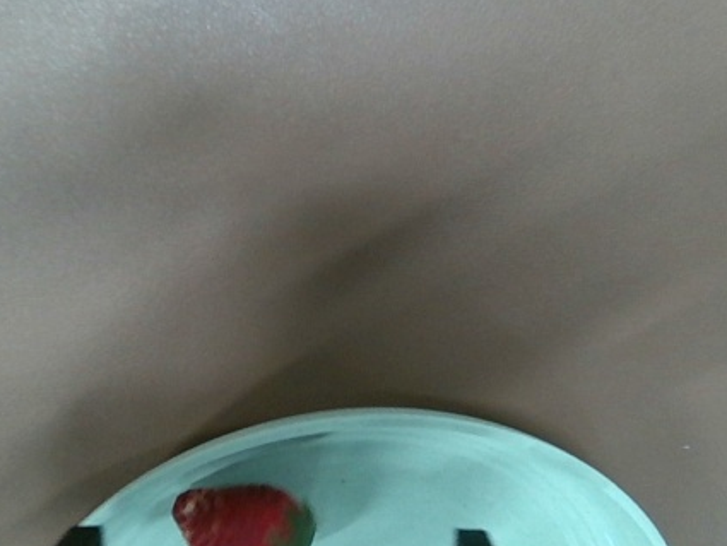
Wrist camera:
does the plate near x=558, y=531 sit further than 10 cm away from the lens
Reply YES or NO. YES.
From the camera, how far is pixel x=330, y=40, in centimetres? 14.9 cm.
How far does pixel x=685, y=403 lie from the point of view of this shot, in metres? 0.196 m.
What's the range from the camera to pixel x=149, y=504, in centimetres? 16.3 cm.
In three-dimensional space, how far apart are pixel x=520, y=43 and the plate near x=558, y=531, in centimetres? 13.0 cm.
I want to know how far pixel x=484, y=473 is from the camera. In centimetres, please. 18.0 cm.
